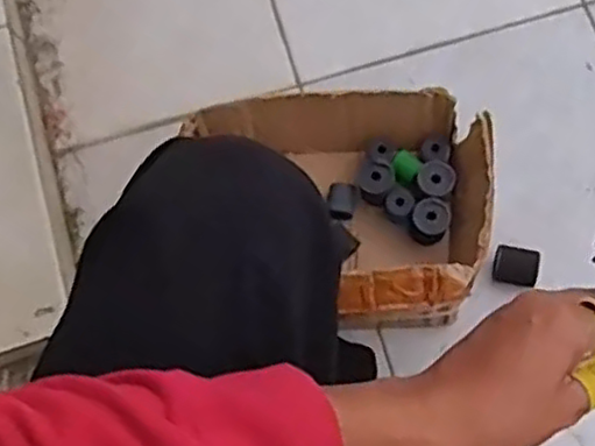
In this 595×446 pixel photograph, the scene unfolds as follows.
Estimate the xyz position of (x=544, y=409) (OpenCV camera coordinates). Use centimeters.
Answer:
(14.0, 10.5, 43.5)

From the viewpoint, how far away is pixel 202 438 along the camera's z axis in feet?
1.306

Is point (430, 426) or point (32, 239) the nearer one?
point (430, 426)

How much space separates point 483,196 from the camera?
86.9 cm

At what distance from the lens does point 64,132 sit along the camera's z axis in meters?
1.046

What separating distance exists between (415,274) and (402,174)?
0.165m

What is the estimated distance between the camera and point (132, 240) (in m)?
0.494

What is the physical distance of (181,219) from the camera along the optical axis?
49.3 centimetres

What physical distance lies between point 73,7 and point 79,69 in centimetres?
9.4

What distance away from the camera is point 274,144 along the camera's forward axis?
96.6 cm

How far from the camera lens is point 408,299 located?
820 millimetres

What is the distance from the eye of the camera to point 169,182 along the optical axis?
49.6 cm

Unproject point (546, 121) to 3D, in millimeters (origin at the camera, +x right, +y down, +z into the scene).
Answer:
(321, -131, 985)

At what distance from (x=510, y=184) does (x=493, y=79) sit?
0.145 m

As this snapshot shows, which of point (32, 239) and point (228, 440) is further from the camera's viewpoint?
point (32, 239)

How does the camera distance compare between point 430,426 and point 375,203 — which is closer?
point 430,426

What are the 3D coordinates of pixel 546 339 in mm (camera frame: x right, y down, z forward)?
(140, 66, 433)

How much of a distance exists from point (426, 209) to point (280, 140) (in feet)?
0.642

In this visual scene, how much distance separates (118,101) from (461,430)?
2.496ft

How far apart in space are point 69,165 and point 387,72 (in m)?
0.422

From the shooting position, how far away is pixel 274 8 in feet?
3.546
